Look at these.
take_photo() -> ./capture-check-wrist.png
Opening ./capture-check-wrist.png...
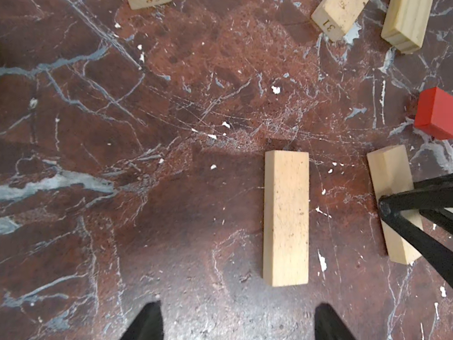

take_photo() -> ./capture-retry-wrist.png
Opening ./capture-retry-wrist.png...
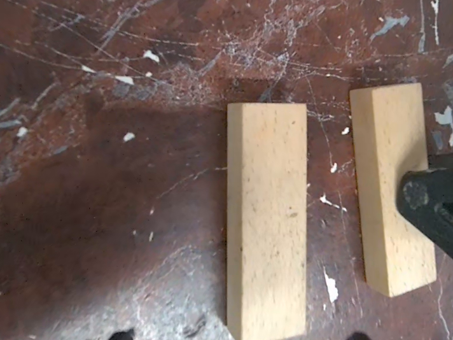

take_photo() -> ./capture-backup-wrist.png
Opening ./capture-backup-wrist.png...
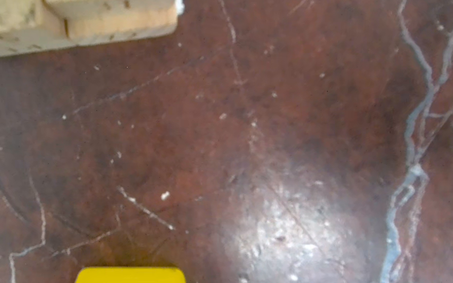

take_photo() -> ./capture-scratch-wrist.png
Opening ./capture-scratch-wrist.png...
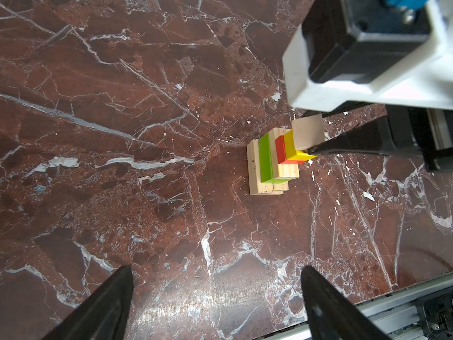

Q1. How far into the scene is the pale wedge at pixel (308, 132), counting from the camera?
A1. I'd estimate 192 millimetres.

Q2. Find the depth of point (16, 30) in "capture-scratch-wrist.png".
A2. That's 243 millimetres.

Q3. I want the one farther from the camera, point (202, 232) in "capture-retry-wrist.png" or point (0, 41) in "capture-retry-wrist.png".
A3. Point (202, 232) in "capture-retry-wrist.png", I'd say.

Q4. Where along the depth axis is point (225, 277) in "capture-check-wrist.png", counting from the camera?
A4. Looks like 184 millimetres.

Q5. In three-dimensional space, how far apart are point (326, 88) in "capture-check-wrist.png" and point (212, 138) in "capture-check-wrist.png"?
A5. Close to 92 millimetres.

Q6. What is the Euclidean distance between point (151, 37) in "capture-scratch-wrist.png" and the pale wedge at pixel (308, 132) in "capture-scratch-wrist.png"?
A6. Close to 282 millimetres.

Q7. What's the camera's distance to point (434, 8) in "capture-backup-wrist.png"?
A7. I'd say 105 millimetres.

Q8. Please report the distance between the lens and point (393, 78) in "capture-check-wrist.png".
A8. Around 229 millimetres.

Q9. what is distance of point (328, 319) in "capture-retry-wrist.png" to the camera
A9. 177 millimetres or so.

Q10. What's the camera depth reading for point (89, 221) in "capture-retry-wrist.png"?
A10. Depth: 140 millimetres.

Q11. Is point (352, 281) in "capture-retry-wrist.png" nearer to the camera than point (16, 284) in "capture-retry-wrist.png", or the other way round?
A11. Point (16, 284) in "capture-retry-wrist.png", it seems.

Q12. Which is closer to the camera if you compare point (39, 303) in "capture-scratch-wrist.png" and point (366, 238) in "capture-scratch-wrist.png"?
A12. Point (39, 303) in "capture-scratch-wrist.png" is closer to the camera.

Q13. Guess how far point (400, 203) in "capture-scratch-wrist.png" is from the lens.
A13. Looks like 387 millimetres.

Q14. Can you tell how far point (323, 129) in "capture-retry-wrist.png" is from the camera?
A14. Maybe 166 millimetres.

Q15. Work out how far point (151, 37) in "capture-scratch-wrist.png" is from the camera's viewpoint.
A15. Its depth is about 300 millimetres.

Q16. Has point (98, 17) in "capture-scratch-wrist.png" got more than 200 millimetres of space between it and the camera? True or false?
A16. true

